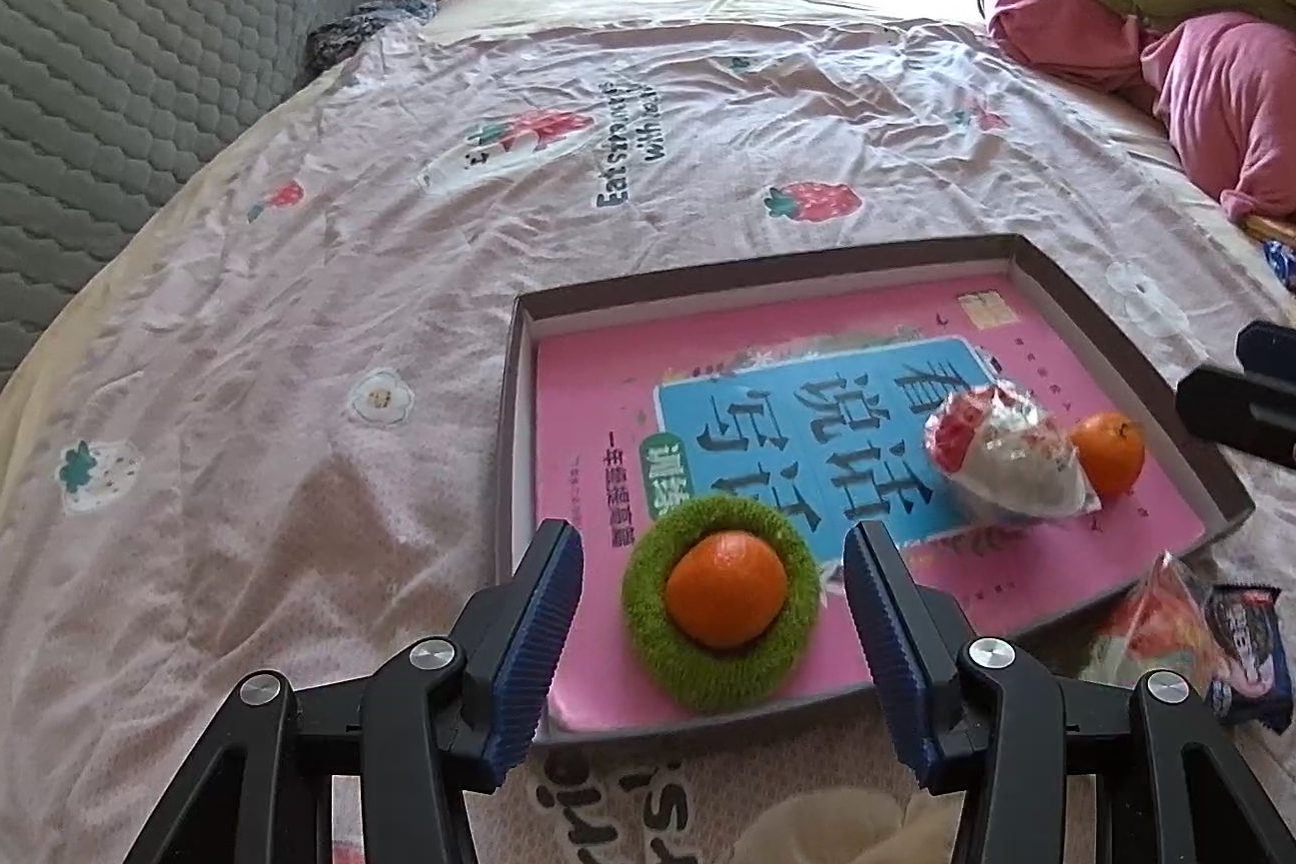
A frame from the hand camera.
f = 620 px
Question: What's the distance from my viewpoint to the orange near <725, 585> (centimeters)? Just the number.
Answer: 18.6

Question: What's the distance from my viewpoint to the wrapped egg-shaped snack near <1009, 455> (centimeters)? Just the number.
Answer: 20.1

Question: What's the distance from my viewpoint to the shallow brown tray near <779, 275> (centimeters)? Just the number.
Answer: 33.7

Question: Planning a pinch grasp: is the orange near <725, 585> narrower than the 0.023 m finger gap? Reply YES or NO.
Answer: NO.

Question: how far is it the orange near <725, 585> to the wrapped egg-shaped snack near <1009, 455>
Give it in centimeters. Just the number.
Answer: 10.9

